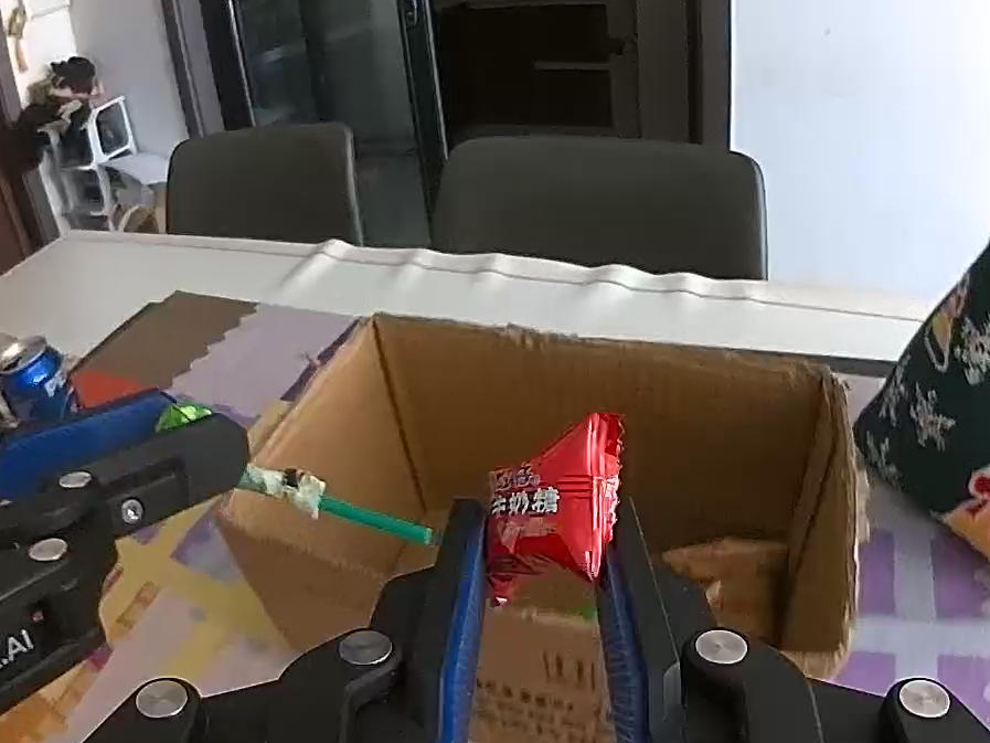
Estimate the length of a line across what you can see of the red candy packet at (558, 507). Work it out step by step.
Physical size ~ 2.1 cm
Endpoints: (490, 505), (615, 510)
Size in the image = sqrt((615 - 490)**2 + (510 - 505)**2) = 125 px
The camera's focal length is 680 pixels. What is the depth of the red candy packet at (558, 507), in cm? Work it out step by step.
Distance from the camera = focal length * physical size / size in the image = 680 * 2.1 / 125 = 11.4 cm
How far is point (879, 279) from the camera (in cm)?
137.0
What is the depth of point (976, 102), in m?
1.091
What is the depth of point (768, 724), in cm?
6.1
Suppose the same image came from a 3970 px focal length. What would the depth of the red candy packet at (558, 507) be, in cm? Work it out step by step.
Distance from the camera = focal length * physical size / size in the image = 3970 * 2.1 / 125 = 66.7 cm
